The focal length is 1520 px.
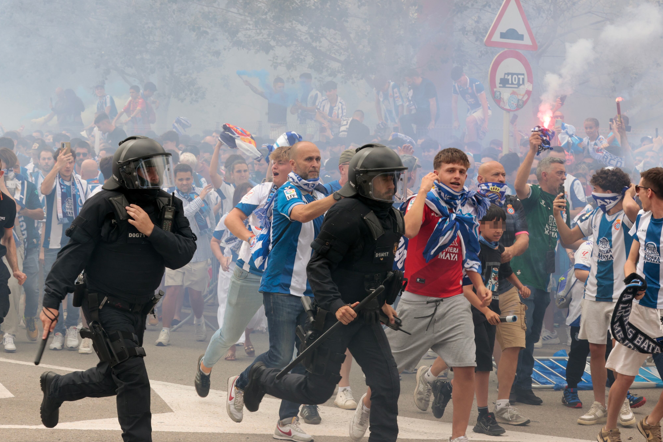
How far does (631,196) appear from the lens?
467 inches

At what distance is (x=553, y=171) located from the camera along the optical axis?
44.5 ft

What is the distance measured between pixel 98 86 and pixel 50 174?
912 inches

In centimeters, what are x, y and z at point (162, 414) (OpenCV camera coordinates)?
(-124, 142, 1114)

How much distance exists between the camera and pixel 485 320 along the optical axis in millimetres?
11475

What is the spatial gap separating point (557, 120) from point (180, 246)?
2227 cm

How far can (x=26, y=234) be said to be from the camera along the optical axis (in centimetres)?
1737

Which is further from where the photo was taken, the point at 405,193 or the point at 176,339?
the point at 176,339

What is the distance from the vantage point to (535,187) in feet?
44.6

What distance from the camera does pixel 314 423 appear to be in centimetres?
1143

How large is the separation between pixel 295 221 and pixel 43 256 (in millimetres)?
8509

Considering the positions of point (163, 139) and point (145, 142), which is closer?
point (145, 142)

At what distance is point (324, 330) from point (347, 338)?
0.15 m

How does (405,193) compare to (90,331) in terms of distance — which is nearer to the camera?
(90,331)

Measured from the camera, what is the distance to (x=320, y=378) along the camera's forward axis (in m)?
8.65

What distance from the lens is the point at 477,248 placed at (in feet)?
33.8

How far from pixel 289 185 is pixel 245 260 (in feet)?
5.96

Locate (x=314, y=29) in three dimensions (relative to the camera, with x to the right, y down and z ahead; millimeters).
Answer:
(-424, -4881, 38992)

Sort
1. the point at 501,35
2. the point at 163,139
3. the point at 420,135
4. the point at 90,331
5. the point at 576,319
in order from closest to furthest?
the point at 90,331 < the point at 576,319 < the point at 501,35 < the point at 163,139 < the point at 420,135

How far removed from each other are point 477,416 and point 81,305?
13.7 feet

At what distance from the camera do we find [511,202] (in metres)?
12.7

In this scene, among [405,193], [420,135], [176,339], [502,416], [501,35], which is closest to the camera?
[405,193]

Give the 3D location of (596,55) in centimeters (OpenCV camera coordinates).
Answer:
(821, -514, 4738)
